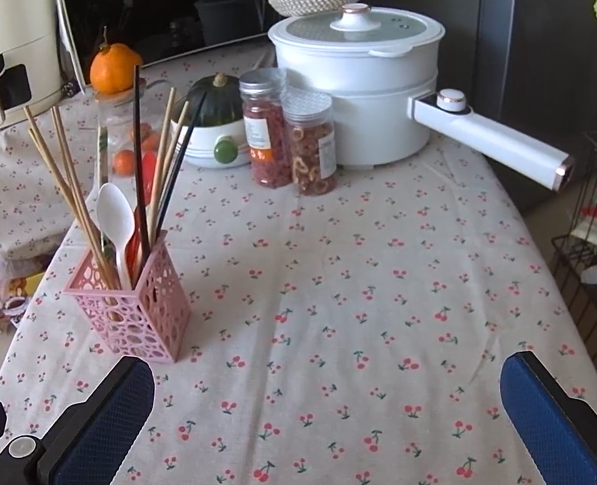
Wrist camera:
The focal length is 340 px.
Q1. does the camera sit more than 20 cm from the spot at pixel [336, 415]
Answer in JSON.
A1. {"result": true}

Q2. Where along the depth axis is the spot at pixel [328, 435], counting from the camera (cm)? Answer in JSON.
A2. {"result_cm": 30.1}

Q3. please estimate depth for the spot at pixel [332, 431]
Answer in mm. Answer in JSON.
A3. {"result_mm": 303}

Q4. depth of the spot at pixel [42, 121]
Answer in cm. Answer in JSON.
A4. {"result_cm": 64.6}

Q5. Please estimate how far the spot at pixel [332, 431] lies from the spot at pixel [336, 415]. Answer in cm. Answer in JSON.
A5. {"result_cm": 1.5}

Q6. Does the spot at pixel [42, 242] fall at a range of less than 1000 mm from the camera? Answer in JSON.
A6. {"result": true}

